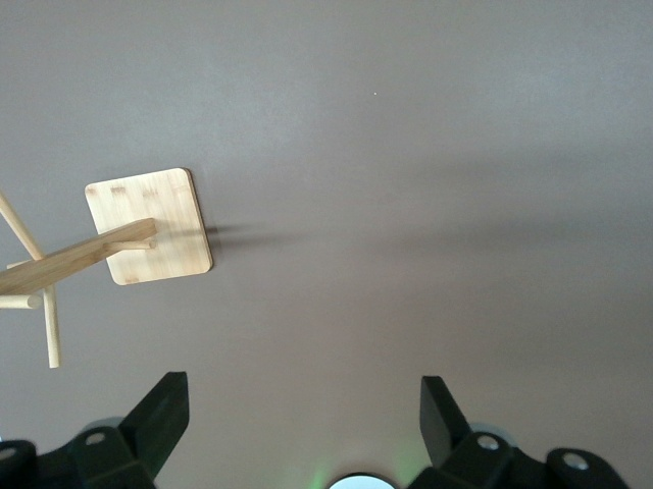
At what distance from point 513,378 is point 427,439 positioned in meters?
0.577

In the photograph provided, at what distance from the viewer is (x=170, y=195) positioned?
1.889 feet

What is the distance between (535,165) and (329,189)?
290mm

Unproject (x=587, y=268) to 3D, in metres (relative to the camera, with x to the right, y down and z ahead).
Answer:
(0.382, 0.029, 0.583)

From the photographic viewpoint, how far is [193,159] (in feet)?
1.873

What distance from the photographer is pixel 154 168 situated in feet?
1.893

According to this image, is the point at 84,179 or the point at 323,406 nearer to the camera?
the point at 84,179

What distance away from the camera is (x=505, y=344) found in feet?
2.038

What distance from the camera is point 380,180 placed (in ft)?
1.854

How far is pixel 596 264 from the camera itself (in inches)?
22.85

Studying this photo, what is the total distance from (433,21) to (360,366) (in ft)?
1.679

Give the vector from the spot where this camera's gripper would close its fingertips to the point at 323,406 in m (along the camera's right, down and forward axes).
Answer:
(0.001, 0.206, 0.504)

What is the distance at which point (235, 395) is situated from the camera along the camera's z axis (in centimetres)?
67.2

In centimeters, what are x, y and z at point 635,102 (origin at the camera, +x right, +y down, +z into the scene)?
(40.6, -19.5, 52.1)

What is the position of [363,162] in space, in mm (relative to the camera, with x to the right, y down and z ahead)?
(48, -122, 560)

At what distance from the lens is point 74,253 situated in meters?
0.413

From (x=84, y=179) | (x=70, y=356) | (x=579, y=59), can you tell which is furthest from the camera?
(x=70, y=356)

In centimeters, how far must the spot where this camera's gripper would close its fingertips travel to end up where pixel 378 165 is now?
44.2

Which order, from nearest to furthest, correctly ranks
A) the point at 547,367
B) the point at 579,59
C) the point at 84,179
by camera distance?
the point at 579,59
the point at 84,179
the point at 547,367

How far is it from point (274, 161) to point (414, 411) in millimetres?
465

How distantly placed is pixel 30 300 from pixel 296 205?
1.187 ft

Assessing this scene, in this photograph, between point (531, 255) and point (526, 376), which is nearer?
point (531, 255)

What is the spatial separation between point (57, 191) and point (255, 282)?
0.329 meters

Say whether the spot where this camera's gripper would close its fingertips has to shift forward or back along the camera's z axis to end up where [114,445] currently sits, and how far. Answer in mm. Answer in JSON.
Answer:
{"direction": "back", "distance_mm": 62}

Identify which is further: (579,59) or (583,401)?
(583,401)

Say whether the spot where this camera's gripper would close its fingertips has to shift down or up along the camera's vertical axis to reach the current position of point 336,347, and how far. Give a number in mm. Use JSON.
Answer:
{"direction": "down", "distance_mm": 98}

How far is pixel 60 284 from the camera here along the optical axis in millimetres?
635
